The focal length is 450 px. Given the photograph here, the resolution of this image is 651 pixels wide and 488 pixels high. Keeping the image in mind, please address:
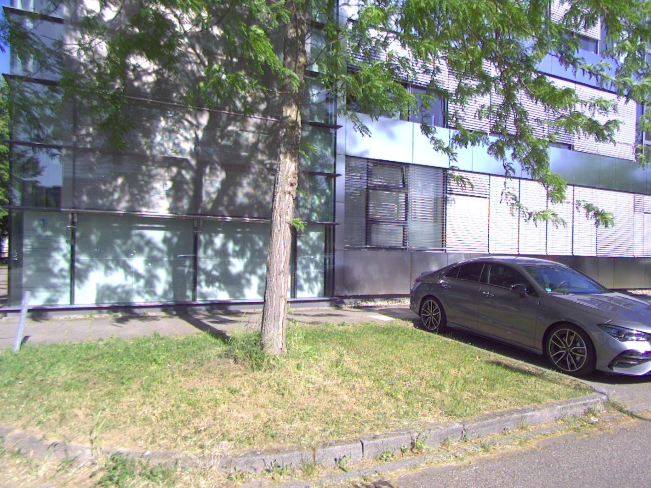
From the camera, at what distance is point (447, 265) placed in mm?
8276

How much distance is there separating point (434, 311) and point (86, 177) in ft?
22.0

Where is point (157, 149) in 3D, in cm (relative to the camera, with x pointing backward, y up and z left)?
(-862, 173, 320)

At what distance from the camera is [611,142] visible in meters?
6.45

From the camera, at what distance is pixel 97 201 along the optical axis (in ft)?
26.7

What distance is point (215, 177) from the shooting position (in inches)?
359

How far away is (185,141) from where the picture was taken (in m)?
8.88

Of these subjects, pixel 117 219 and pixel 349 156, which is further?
pixel 349 156

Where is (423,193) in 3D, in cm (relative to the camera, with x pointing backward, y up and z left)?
(-1294, 138, -278)

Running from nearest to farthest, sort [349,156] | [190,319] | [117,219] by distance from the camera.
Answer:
[190,319] < [117,219] < [349,156]

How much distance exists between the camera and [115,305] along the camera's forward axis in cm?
842

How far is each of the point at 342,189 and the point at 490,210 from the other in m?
4.81

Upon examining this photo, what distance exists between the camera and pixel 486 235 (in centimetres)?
1338

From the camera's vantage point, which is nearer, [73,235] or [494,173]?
[73,235]

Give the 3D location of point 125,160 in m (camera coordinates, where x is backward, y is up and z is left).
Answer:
(-8.37, 1.49, 3.69)

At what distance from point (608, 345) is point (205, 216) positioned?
697 cm

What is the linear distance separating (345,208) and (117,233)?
550cm

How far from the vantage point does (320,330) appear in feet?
23.7

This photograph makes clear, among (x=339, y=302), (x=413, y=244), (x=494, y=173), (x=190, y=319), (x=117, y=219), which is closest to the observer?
(x=190, y=319)

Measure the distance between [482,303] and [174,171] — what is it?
6081 mm

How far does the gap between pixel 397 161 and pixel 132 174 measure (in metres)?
6.66

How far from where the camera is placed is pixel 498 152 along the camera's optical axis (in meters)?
8.10
